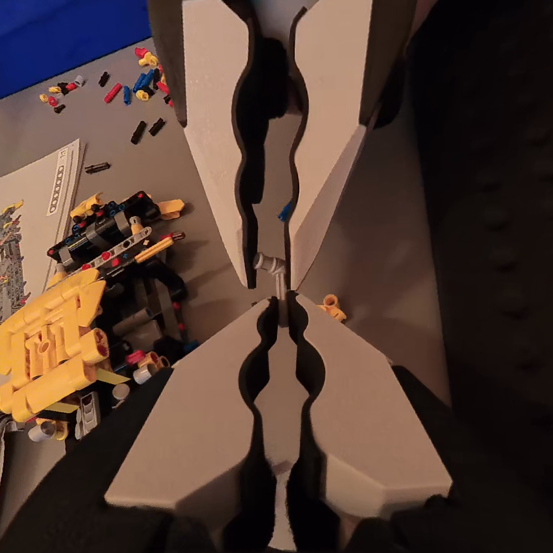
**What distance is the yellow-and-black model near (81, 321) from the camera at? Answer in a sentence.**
The camera depth at the yellow-and-black model near (81, 321) is 164 millimetres.

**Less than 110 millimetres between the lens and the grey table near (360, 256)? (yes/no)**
no

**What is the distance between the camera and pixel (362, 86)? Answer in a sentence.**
From where the picture was taken, pixel (362, 86) is about 131 millimetres away.

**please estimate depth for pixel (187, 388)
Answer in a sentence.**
As far as I can tell, pixel (187, 388) is 86 millimetres from the camera.

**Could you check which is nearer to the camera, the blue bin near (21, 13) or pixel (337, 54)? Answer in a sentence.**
When the blue bin near (21, 13) and pixel (337, 54) are compared by distance to the camera, the closer is pixel (337, 54).

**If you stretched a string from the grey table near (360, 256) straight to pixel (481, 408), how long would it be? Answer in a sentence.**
The straight-line distance between the grey table near (360, 256) and pixel (481, 408) is 101 millimetres.

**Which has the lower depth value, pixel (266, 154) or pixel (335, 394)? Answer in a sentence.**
For pixel (266, 154) versus pixel (335, 394), closer to the camera is pixel (335, 394).

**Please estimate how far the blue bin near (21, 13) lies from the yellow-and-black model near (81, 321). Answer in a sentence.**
The blue bin near (21, 13) and the yellow-and-black model near (81, 321) are 409 millimetres apart.

